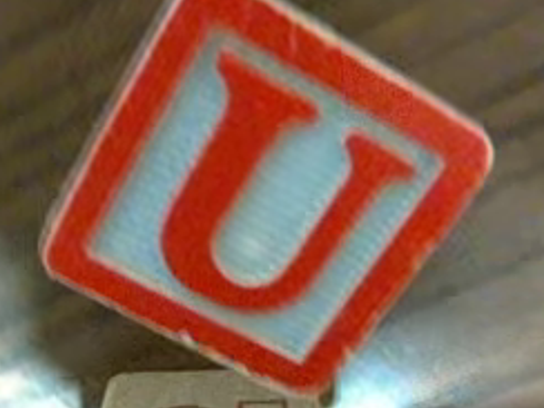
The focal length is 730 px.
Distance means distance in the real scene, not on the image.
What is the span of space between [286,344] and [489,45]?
0.047m

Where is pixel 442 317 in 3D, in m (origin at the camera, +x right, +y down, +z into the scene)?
(0.023, 0.016, 0.103)

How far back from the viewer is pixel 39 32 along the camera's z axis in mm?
85

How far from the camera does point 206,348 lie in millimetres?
66

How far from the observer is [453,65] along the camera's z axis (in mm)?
92

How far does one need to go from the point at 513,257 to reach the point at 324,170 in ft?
0.163

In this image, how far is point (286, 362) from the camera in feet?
0.221

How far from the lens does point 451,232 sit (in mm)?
99

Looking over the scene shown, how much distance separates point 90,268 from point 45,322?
4.0 cm

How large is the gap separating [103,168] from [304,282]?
2.0cm

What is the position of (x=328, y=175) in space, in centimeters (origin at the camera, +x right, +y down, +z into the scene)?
(0.5, -0.2, 6.1)

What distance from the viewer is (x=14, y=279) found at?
0.095 meters

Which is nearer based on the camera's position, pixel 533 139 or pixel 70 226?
pixel 70 226

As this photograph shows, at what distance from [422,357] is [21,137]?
0.207 feet

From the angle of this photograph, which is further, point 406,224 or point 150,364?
point 150,364

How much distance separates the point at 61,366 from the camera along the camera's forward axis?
0.100 meters

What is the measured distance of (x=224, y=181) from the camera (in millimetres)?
61

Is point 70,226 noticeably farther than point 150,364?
No

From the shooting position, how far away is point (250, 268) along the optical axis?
2.50 inches

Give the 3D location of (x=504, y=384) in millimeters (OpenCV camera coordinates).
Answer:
(33, 26, 108)
